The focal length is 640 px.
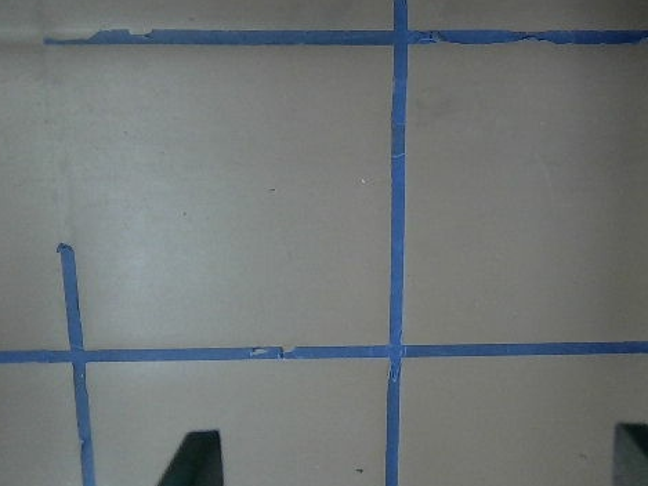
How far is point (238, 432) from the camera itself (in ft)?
1.747

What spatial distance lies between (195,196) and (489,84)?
0.761 feet

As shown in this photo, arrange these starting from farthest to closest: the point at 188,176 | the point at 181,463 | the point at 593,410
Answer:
the point at 593,410
the point at 188,176
the point at 181,463

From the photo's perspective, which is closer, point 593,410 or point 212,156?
point 212,156

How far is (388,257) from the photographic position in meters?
0.492

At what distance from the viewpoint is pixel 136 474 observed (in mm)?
544

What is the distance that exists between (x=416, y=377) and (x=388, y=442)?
2.39 inches

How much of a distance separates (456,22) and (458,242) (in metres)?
0.162

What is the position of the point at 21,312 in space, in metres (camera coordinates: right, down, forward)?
(-0.231, 0.053, 0.511)

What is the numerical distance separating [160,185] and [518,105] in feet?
0.887

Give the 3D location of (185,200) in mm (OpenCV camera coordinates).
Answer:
(-102, -32, 485)

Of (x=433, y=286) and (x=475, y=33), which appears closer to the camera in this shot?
(x=475, y=33)

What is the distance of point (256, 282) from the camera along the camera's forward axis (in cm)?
50.0

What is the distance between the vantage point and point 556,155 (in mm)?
468

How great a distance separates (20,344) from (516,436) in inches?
15.77

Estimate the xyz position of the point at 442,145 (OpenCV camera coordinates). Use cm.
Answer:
(8.8, -7.2, 46.9)

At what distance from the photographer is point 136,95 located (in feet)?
1.528

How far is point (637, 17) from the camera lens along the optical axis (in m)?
0.441

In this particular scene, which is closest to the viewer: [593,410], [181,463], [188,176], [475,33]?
[181,463]

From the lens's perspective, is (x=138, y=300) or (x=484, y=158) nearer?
(x=484, y=158)

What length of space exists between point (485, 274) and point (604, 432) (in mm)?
173

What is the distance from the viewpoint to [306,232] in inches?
19.25

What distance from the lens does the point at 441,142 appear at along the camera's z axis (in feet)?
1.537
